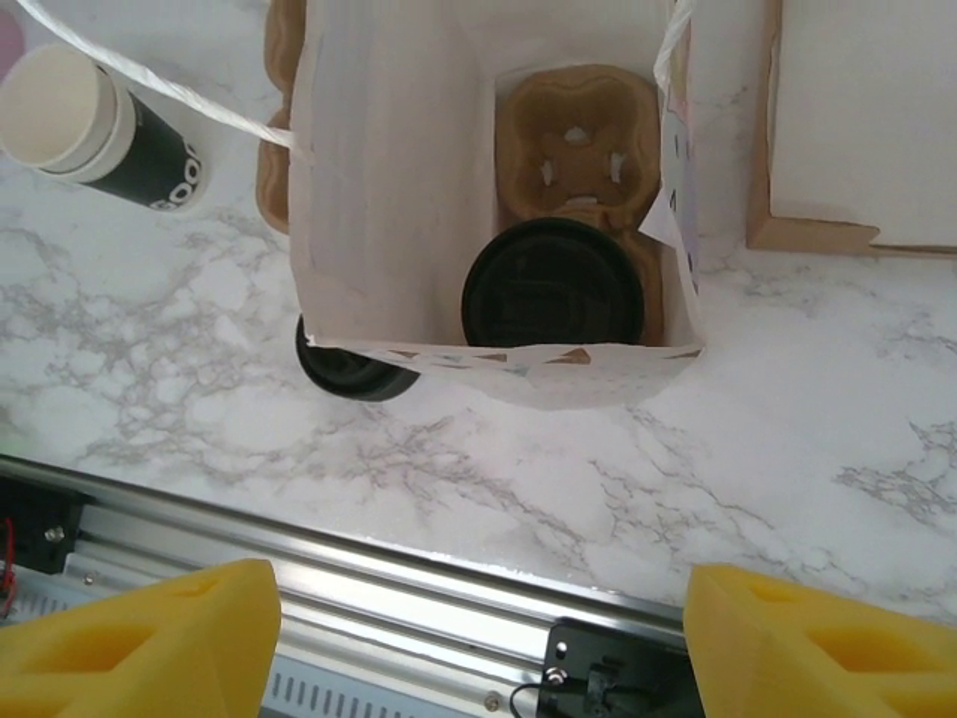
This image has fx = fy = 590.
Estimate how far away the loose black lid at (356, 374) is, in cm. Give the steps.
Real size: about 8.2 cm
Edges: (294, 344), (398, 395)
Size in the image = sqrt((398 - 294)^2 + (395 - 344)^2) = 116 px
Distance = focal length * real size / size in the image = 590 * 8.2 / 116 = 41.7 cm
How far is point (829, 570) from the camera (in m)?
0.365
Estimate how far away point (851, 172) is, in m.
0.372
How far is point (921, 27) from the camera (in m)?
0.371
